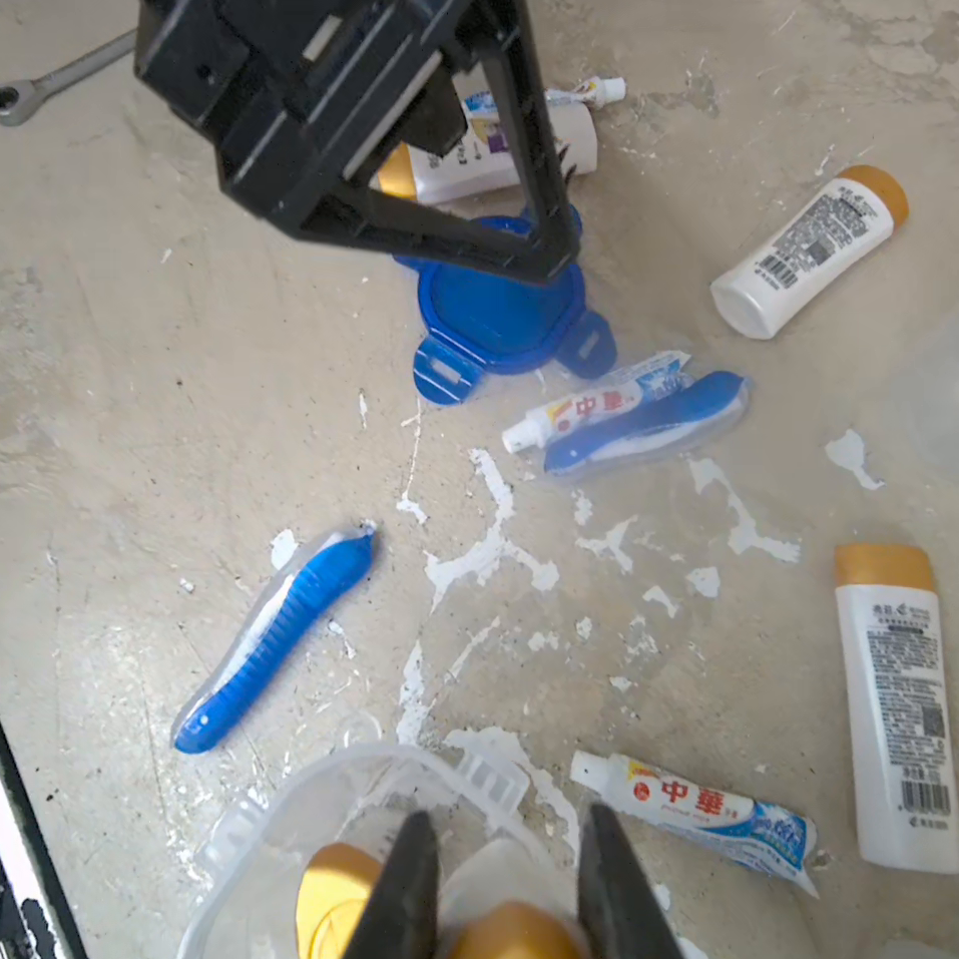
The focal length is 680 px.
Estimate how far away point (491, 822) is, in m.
0.272
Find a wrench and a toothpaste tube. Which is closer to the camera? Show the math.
Wrench: at (15, 99), depth ≈ 38.0 cm
Toothpaste tube: at (757, 834), depth ≈ 26.1 cm
Comparison: 26.1 < 38.0
Answer: toothpaste tube
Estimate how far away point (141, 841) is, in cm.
26.4
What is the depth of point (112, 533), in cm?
30.4
